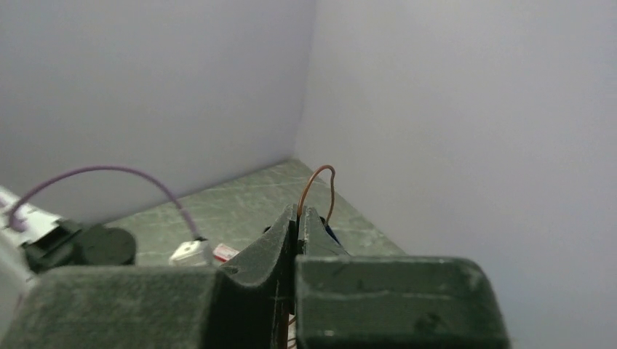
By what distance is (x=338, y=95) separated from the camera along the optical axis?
96.8 centimetres

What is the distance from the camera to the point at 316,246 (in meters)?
0.092

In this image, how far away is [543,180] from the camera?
0.608 m

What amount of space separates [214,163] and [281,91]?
311mm

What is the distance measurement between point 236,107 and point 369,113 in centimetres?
38.8

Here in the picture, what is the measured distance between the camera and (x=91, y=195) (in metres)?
0.791

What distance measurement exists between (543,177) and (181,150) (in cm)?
87.2

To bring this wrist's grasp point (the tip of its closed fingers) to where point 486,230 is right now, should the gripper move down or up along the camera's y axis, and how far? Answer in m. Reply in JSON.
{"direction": "down", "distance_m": 0.113}

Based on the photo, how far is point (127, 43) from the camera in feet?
2.173

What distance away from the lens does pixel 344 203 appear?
1.057 m

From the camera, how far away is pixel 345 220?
3.251ft

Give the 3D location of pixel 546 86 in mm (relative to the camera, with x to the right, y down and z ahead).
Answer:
(419, -155, 563)

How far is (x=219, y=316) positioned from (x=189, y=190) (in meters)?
1.027

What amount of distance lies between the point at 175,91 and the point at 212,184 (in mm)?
346

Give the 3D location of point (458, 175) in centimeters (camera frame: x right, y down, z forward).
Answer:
(34.0, 0.6, 74.0)

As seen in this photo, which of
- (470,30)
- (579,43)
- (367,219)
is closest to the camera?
(579,43)

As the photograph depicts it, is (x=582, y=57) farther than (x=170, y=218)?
No

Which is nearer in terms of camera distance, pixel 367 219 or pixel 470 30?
pixel 470 30

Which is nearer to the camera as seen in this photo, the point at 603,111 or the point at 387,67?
the point at 603,111

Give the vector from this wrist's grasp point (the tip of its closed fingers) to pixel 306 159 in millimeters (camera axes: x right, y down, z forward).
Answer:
(-22, -69, 1035)

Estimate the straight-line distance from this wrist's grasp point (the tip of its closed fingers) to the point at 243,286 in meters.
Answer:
0.107

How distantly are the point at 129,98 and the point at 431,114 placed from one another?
0.708 meters

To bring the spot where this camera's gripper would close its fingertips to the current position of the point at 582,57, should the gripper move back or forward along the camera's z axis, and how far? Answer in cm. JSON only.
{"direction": "forward", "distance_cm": 36.4}

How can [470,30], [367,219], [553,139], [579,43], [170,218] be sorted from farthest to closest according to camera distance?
[367,219], [170,218], [470,30], [553,139], [579,43]

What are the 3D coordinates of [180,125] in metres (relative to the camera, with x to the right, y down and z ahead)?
(-0.359, -0.128, 0.847)

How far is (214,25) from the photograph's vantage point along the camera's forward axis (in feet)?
2.498

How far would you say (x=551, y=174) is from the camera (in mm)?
595
